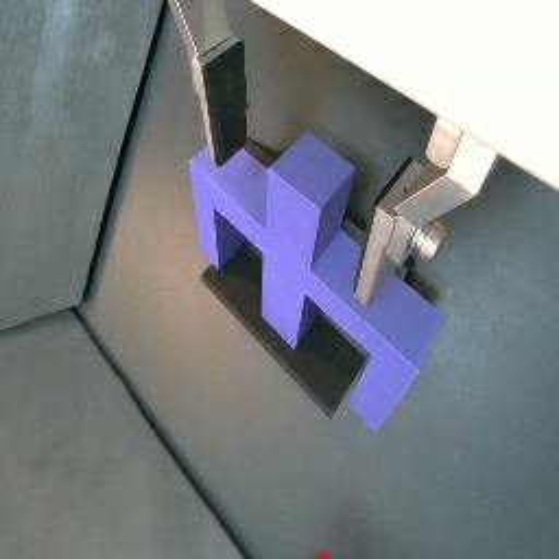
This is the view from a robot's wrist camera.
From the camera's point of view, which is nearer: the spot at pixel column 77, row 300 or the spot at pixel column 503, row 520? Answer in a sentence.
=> Between the spot at pixel column 77, row 300 and the spot at pixel column 503, row 520, the lens is nearest to the spot at pixel column 503, row 520.
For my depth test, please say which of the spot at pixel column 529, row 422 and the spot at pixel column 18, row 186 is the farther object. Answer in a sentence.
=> As for the spot at pixel column 529, row 422 and the spot at pixel column 18, row 186, the farther away is the spot at pixel column 18, row 186.
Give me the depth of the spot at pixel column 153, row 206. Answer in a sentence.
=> The distance from the camera to the spot at pixel column 153, row 206 comes out to 323 mm.
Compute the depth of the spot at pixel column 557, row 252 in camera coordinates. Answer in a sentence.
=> As far as I can tell, the spot at pixel column 557, row 252 is 187 mm from the camera.
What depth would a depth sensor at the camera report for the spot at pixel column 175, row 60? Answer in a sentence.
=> From the lens, the spot at pixel column 175, row 60 is about 299 mm away.
